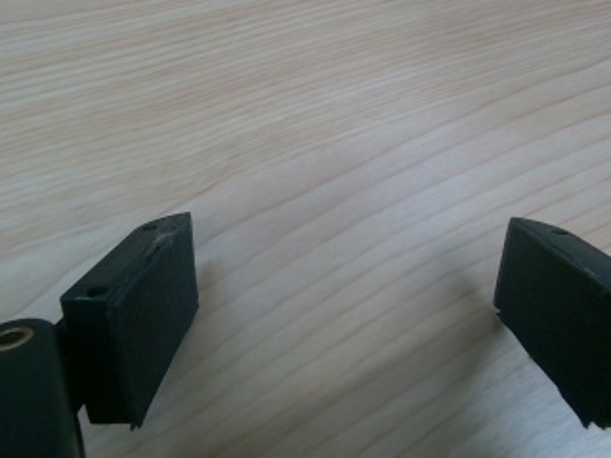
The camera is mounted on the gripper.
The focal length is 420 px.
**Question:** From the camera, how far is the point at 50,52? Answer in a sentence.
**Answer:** I'd say 14 cm.

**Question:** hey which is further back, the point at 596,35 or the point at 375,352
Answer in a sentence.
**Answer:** The point at 596,35 is further away.

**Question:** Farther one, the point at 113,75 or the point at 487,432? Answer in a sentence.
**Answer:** The point at 113,75, it's more distant.

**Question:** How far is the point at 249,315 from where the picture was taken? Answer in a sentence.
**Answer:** That's 11 cm.

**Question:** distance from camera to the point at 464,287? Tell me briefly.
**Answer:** Roughly 11 cm.

